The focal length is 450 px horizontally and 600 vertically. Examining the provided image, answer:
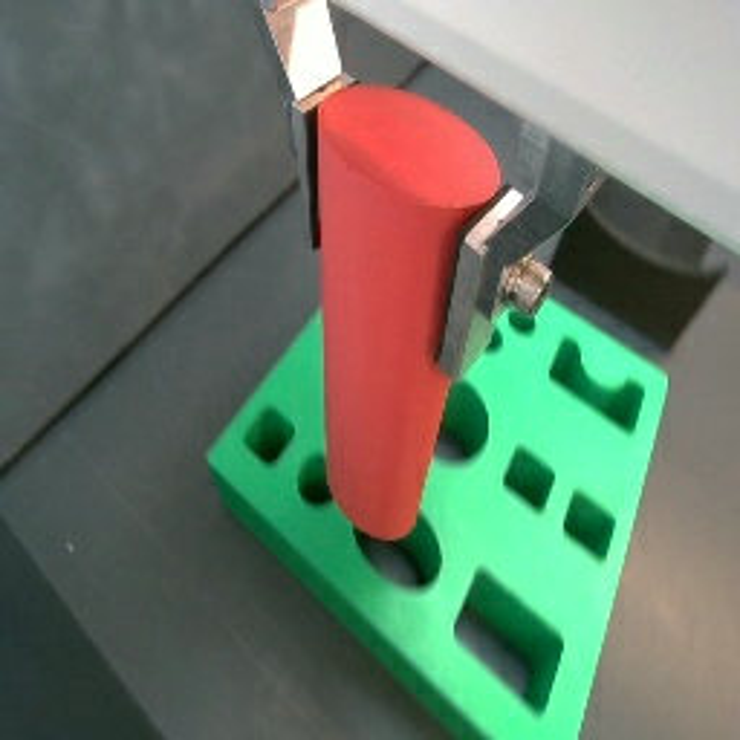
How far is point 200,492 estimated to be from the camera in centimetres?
31.8

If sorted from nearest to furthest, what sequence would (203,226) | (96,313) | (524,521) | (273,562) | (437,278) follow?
(437,278), (524,521), (273,562), (96,313), (203,226)

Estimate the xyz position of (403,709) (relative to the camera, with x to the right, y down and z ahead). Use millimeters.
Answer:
(25, 148, 264)

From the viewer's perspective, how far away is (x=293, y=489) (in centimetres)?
27.0

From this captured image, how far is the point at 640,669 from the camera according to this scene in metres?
0.28

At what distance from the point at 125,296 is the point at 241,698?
248mm

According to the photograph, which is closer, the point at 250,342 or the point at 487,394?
the point at 487,394

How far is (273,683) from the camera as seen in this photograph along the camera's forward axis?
0.876 feet

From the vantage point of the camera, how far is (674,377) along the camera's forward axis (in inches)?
15.11

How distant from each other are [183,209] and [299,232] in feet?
0.35

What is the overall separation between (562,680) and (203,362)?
0.30m

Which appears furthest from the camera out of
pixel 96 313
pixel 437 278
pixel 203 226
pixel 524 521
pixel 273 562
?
pixel 203 226

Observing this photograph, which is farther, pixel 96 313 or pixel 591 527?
pixel 96 313

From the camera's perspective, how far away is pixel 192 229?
0.40m

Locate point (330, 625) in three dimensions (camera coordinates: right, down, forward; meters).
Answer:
(-0.019, 0.119, 0.283)

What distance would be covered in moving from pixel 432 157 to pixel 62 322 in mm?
323

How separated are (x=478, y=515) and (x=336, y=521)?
8.4 centimetres

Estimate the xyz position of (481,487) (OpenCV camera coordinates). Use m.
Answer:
(0.073, 0.052, 0.277)

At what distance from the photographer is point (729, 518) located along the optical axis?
327 millimetres

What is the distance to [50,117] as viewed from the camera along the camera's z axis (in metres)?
0.33

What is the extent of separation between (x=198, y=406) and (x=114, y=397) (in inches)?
2.61

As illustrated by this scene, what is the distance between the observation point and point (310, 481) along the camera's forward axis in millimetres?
297
